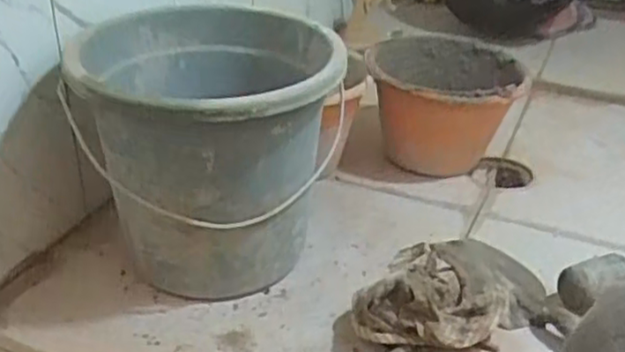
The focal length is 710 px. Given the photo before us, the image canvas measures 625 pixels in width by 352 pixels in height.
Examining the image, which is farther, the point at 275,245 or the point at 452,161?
the point at 452,161

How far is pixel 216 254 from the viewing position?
0.813 metres

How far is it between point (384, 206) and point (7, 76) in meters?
0.531

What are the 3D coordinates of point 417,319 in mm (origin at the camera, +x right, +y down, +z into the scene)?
(112, 153, 752)

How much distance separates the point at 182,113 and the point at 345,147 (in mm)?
428

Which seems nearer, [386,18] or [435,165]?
[435,165]

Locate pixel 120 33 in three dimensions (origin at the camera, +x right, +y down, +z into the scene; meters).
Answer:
(-0.249, -0.185, 0.921)

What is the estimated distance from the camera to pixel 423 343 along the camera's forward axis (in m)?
0.767

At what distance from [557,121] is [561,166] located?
12.7cm

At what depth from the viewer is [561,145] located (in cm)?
122.1

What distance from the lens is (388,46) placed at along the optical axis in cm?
108.3

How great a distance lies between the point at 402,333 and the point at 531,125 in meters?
0.621

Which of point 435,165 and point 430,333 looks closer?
point 430,333

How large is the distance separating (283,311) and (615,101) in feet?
2.903

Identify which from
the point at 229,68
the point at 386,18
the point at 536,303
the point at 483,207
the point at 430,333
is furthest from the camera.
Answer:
the point at 386,18

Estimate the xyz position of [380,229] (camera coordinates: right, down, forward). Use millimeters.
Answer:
(97, 77, 1008)

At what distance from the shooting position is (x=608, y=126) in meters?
1.273

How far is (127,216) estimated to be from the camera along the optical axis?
0.816 metres

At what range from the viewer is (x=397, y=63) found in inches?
43.67

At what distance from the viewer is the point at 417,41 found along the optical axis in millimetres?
1134

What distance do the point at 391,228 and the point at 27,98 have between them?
0.513 metres

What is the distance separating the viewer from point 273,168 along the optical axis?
2.508 ft

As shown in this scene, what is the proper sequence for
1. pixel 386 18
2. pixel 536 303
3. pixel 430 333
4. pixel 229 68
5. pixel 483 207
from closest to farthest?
pixel 430 333, pixel 536 303, pixel 229 68, pixel 483 207, pixel 386 18
